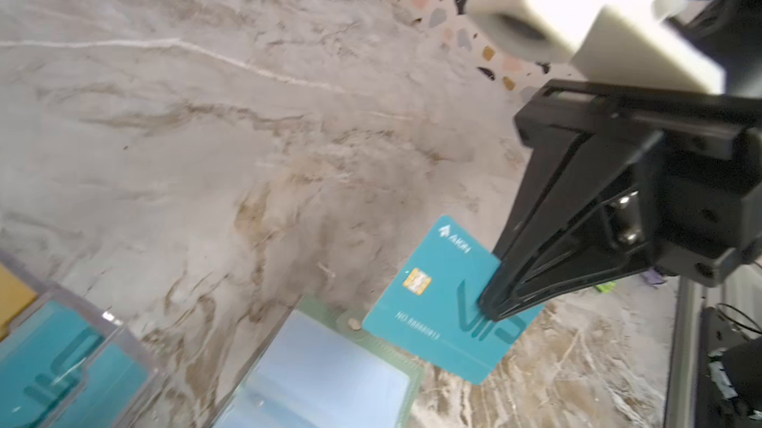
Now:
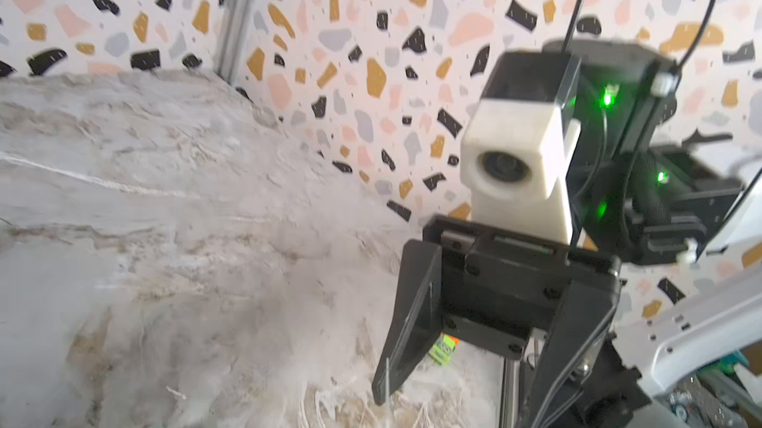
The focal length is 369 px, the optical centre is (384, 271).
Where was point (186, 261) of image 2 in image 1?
[332, 150]
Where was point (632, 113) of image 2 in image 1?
out of view
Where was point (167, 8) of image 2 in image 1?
out of view
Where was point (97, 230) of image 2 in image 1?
[256, 113]
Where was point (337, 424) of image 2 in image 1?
hidden
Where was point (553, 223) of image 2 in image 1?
moved
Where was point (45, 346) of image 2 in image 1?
[217, 209]
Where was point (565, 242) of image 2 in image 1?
moved
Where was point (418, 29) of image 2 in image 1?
out of view
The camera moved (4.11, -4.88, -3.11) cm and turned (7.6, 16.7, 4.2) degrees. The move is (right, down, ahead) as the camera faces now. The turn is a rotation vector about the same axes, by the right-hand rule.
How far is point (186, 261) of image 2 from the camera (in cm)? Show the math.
Match in image 1: (332, 150)
Lens distortion: small, but non-square pixels can throw off triangulation
Depth ≈ 38.7 cm
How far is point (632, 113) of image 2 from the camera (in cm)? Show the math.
Match in image 1: out of view, so can't triangulate
Depth ≈ 20.1 cm
